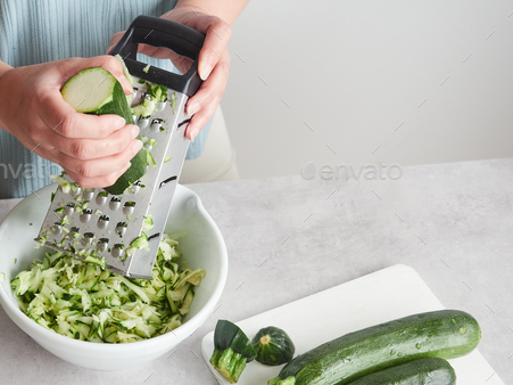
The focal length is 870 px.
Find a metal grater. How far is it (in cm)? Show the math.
Pixel: (160, 180)
Edges: (99, 257), (183, 25)
Size in the image = √((183 − 99)² + (257 − 25)²) = 247 px
Actual size ≈ 22.6 cm
Depth = focal length × actual size ÷ size in the image = 870 × 22.6 ÷ 247 = 79.6 cm
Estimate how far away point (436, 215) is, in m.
1.029
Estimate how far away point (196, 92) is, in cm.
80.2
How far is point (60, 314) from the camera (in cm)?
80.6
